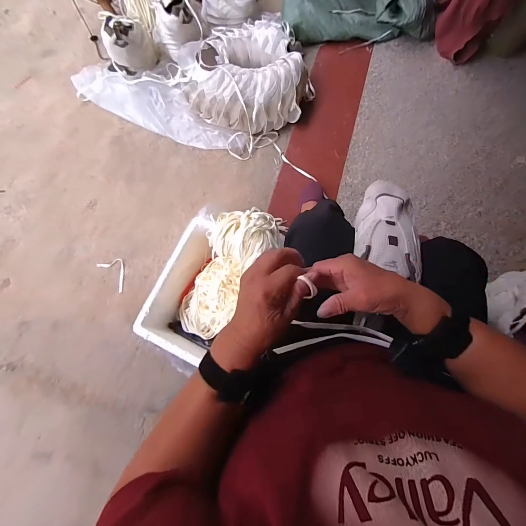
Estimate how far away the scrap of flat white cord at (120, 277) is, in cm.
94.7
